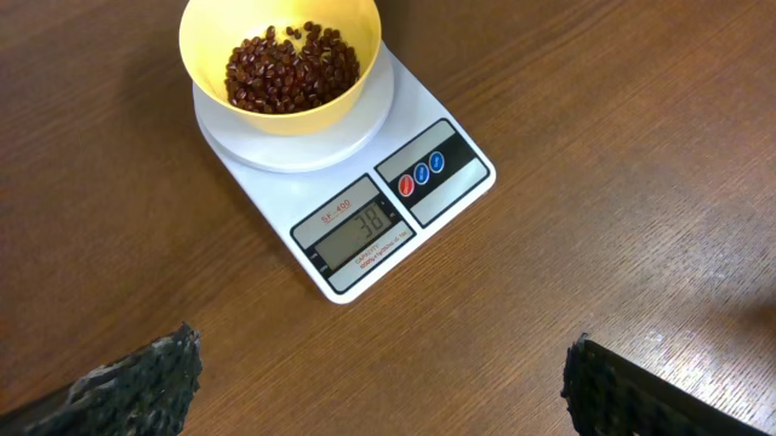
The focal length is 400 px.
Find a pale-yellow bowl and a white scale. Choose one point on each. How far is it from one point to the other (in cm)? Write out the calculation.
Pale-yellow bowl: at (220, 22), depth: about 25.5 cm
White scale: at (354, 210), depth: about 27.2 cm
Difference across the image: about 15.0 cm
Depth difference = 27.2 - 25.5 = 1.7 cm
Distance = sqrt(difference across the image^2 + depth difference^2) = sqrt(15.0^2 + 1.7^2) = 15.1 cm
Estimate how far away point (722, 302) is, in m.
0.287
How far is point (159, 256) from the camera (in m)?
0.277
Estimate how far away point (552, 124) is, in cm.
32.2
